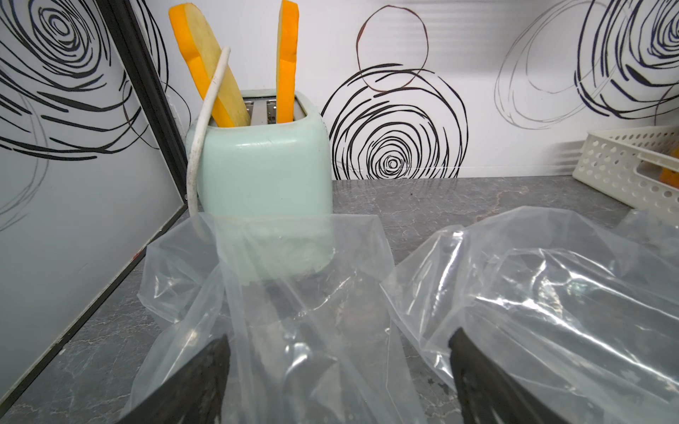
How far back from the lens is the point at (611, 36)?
39.2 cm
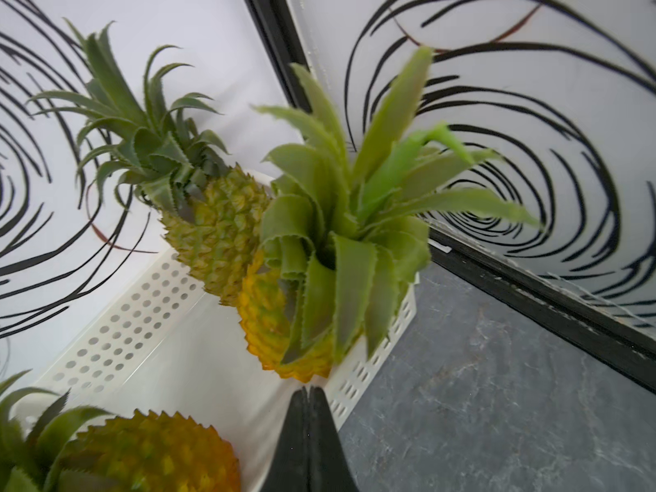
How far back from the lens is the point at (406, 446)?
20.6 cm
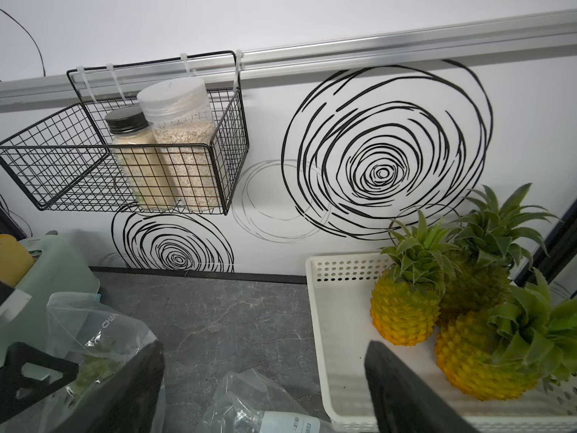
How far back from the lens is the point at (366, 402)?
38.1 cm
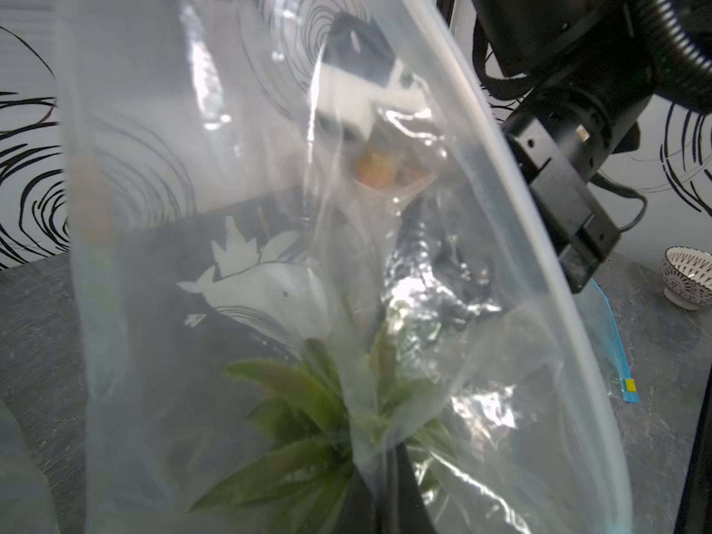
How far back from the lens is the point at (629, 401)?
32.2 cm
